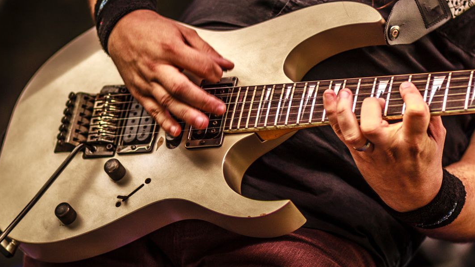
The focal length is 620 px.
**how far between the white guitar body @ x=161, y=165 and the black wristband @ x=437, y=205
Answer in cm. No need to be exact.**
31 cm

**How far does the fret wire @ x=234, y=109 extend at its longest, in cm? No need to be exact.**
5 cm

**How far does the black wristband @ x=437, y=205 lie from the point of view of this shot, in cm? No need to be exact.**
66 cm

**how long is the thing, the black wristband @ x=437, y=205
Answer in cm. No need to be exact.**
7 cm

